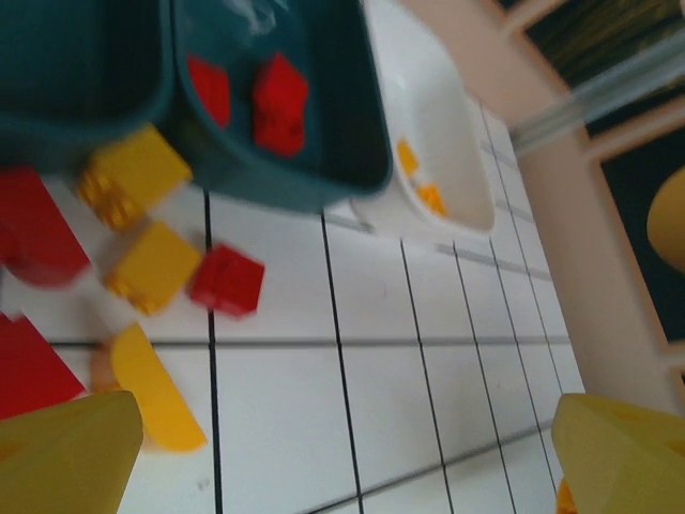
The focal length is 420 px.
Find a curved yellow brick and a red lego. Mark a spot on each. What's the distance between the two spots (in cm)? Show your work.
Curved yellow brick: at (172, 427), depth: about 18.0 cm
Red lego: at (227, 286), depth: about 23.2 cm
Difference in the image plane: about 5.8 cm
Depth difference = 23.2 - 18.0 = 5.2 cm
Total distance = sqrt(difference in the image plane^2 + depth difference^2) = sqrt(5.8^2 + 5.2^2) = 7.8 cm
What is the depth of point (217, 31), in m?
0.317
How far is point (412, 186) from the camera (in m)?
0.450
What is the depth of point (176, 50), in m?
0.201
